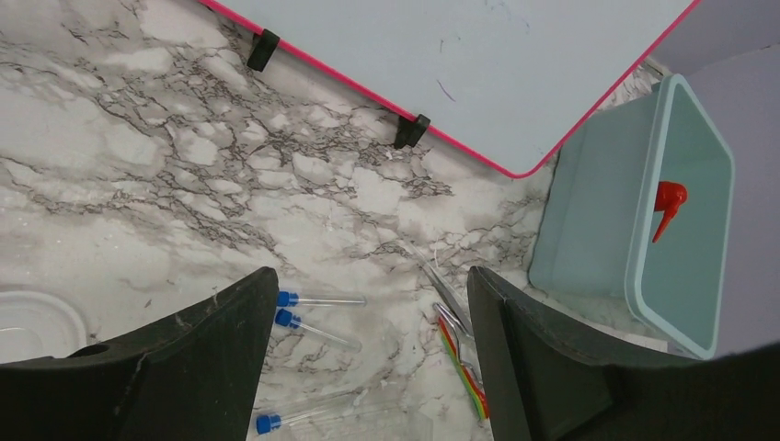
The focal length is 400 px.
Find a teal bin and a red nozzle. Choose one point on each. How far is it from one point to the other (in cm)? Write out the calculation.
Teal bin: at (651, 141), depth: about 42.5 cm
Red nozzle: at (672, 193), depth: about 42.8 cm
Gap across the image: about 6.1 cm
Depth gap = 42.8 - 42.5 = 0.3 cm
Total distance = sqrt(gap across the image^2 + depth gap^2) = sqrt(6.1^2 + 0.3^2) = 6.1 cm
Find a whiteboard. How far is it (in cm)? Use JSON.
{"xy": [505, 68], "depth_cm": 36.5}
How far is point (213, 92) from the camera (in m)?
0.309
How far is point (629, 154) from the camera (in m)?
0.448
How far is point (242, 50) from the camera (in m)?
0.323
